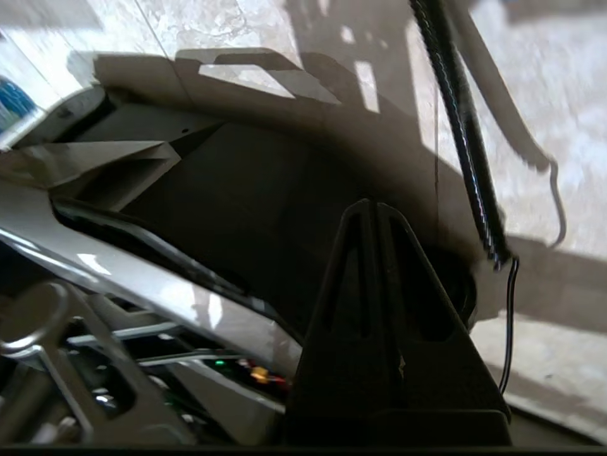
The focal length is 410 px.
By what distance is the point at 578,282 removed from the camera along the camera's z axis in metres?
0.486

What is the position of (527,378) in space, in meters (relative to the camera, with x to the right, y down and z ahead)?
(0.452, 0.304, 0.795)

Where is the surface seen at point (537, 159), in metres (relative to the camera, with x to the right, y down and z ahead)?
(0.222, -0.065, 0.376)

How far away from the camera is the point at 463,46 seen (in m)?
0.324

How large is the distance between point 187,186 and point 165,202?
0.092ft

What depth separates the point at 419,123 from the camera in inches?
16.03

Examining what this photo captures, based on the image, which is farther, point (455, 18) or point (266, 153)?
point (266, 153)

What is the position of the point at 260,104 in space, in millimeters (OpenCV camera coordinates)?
(-51, -147, 496)

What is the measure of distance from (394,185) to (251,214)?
191mm

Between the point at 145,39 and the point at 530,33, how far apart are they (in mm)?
425

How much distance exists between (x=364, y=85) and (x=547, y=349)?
0.554 m

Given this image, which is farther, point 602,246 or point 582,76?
point 602,246

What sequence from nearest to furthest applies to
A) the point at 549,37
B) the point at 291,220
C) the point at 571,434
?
the point at 549,37 < the point at 291,220 < the point at 571,434

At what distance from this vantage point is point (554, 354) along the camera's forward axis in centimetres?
66.1

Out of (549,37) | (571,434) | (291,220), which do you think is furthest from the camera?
(571,434)

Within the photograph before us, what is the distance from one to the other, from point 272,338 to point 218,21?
0.317m

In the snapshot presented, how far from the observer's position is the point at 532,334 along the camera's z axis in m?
0.642

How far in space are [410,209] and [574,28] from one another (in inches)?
10.86

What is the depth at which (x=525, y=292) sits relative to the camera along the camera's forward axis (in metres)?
0.560

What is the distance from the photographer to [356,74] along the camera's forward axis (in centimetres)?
39.5

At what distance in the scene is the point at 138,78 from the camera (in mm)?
583

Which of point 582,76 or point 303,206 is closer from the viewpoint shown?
point 582,76

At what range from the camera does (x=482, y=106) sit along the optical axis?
1.175 feet
